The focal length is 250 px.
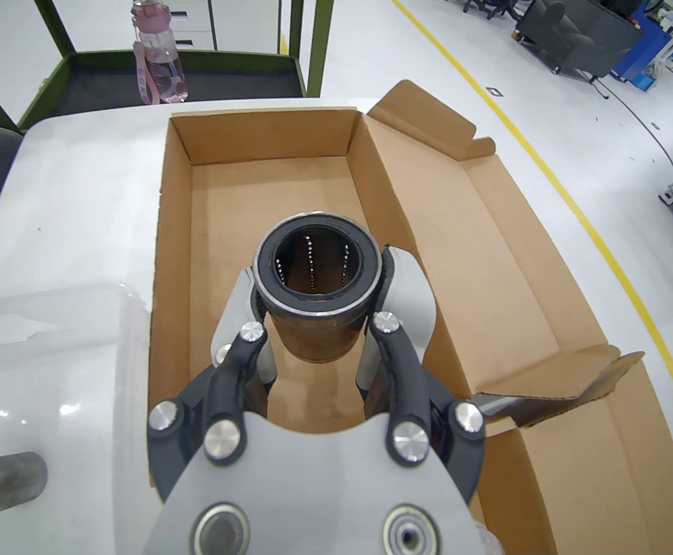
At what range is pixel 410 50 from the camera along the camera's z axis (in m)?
1.954

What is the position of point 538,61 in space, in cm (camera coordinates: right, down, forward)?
(232.0, -225.8, 247.5)

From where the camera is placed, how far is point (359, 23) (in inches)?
81.16

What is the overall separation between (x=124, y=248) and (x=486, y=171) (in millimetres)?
506

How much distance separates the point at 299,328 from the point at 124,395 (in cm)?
10.8

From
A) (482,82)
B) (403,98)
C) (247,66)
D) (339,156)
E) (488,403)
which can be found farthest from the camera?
(482,82)

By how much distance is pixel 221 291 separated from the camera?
0.821ft

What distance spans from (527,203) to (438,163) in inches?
6.10

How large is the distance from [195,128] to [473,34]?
3.599 meters

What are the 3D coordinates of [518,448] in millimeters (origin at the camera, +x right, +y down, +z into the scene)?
(136, 129, 166)

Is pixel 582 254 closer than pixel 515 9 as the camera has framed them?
Yes

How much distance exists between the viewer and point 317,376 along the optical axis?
22.8 cm

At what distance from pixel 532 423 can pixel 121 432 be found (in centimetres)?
25.5

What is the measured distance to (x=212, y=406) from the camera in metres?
0.065

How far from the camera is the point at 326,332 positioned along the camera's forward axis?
103mm

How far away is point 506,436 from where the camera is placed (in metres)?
0.175

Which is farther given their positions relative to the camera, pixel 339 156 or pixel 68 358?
pixel 339 156

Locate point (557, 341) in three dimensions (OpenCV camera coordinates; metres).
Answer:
(0.277, 0.089, 0.285)

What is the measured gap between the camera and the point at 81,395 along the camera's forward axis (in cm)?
20.1

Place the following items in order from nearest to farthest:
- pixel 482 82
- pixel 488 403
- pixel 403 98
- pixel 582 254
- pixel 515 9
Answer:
pixel 488 403, pixel 403 98, pixel 582 254, pixel 482 82, pixel 515 9

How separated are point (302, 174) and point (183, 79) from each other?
1.955ft

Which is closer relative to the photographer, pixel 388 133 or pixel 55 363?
pixel 55 363

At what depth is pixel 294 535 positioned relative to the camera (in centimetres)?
4.4
